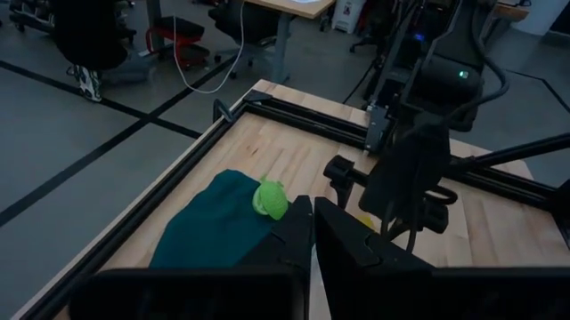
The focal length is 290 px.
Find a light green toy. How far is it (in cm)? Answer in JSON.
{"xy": [270, 203], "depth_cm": 47.6}
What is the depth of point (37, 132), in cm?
174.9
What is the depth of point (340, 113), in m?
0.775
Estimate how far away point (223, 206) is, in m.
0.487
